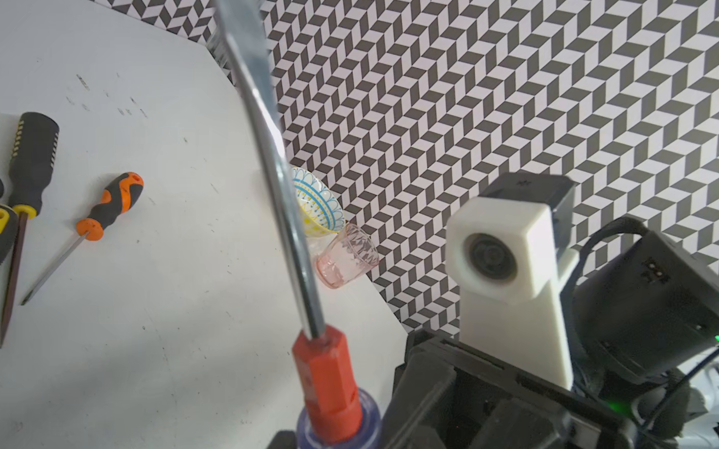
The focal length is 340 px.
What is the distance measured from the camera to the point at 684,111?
1.724 feet

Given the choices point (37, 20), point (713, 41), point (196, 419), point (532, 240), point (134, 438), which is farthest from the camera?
point (713, 41)

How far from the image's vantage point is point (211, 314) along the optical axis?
0.33m

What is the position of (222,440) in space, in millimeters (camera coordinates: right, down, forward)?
(-114, 168, 266)

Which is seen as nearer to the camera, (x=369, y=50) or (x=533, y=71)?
(x=533, y=71)

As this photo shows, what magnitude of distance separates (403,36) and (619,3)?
1.007 ft

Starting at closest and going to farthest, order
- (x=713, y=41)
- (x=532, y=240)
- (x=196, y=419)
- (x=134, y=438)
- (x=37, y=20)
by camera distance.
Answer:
(x=532, y=240) < (x=134, y=438) < (x=196, y=419) < (x=37, y=20) < (x=713, y=41)

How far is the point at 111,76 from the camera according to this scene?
416mm

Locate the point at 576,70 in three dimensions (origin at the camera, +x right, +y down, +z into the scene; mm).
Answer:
(328, -220, 558)

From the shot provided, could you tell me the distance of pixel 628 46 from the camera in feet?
1.75

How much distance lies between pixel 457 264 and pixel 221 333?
0.27m

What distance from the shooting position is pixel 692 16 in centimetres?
50.7

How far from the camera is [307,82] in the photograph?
691 millimetres

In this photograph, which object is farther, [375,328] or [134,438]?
[375,328]

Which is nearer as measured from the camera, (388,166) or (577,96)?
(577,96)

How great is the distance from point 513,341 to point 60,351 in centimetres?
28.3

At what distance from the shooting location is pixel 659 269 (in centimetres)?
16.8

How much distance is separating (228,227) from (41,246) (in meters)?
0.20

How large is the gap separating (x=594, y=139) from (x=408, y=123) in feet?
0.95

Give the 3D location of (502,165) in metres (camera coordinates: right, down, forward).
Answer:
(0.244, -0.094, 0.614)

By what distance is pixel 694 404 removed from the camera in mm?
214

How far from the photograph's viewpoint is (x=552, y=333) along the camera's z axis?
0.457 ft

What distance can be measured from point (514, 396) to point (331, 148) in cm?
61.2
